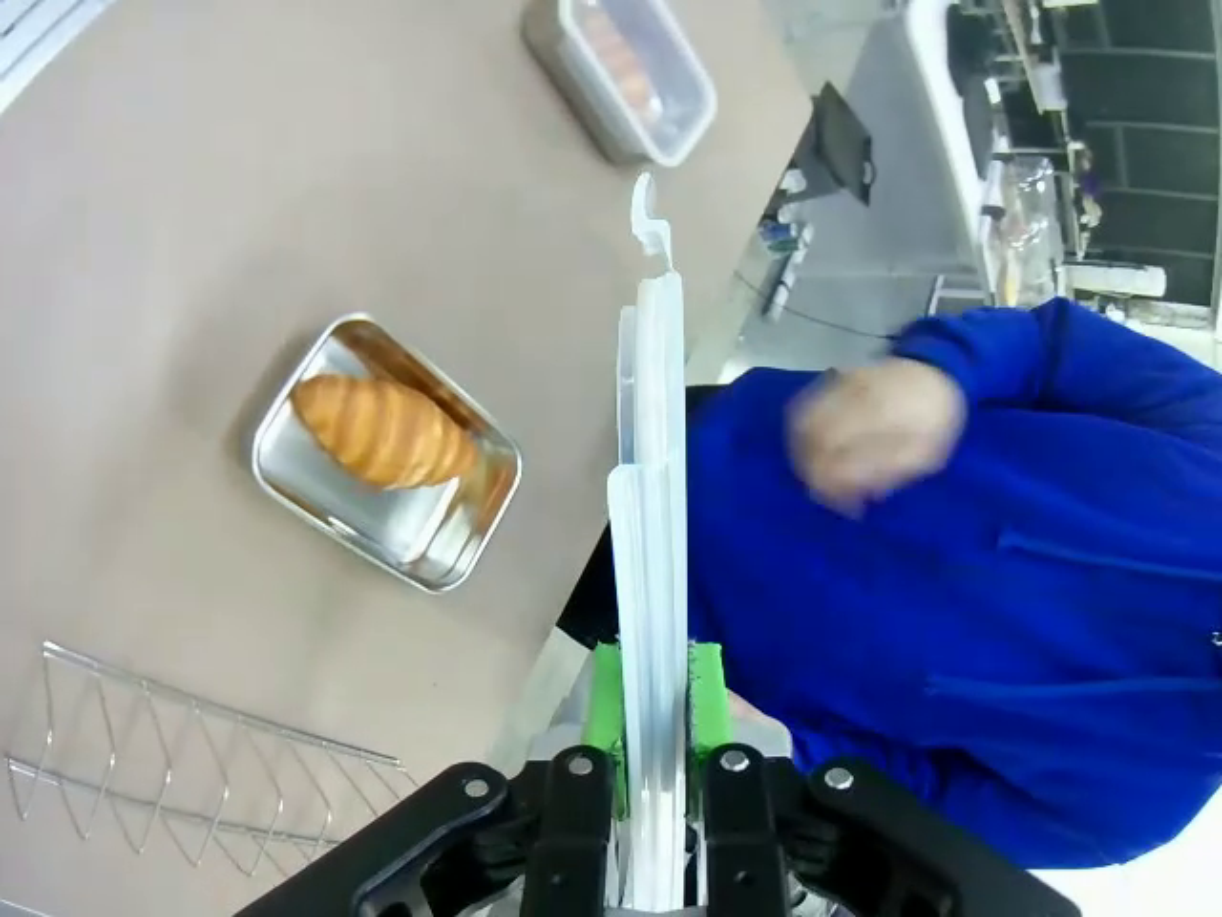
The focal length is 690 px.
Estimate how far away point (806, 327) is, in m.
2.681
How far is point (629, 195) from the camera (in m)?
0.627
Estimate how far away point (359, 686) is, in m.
0.484
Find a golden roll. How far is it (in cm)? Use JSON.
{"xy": [379, 428], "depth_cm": 43.2}
